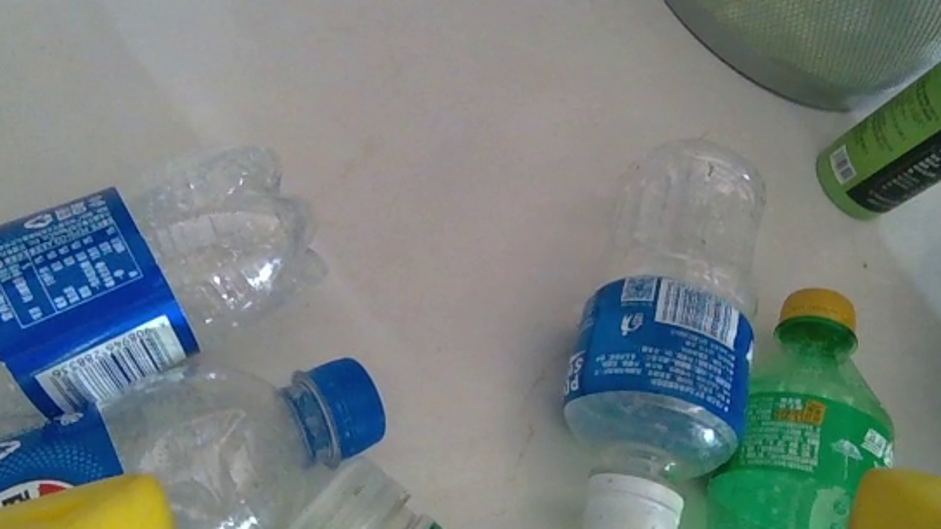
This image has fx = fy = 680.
Input: Which side of the image, right or left, is nearer to the green bottle seen at (791, 498)?
Output: right
Input: Within the frame, could more equal-width items be lined up side by side to the left of the green bottle seen at (791, 498) than to its right?
Output: yes
